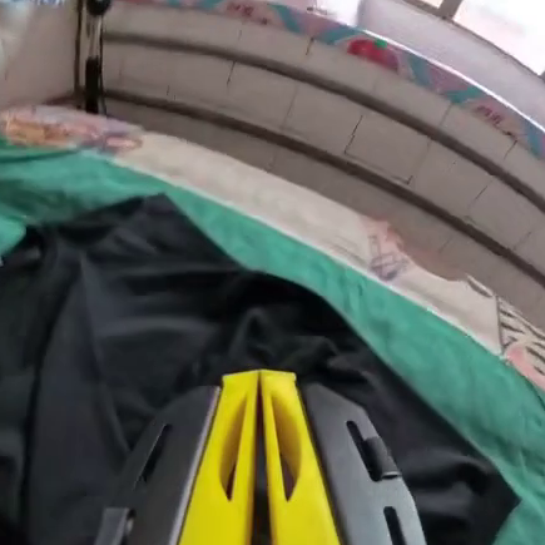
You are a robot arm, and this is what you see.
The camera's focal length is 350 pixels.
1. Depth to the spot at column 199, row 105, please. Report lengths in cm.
152.9
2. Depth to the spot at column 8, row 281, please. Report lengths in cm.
48.8
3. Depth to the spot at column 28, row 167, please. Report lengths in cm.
75.1
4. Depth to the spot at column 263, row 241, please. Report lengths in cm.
70.6
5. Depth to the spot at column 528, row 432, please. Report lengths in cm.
51.7
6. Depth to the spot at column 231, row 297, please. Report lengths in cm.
55.8
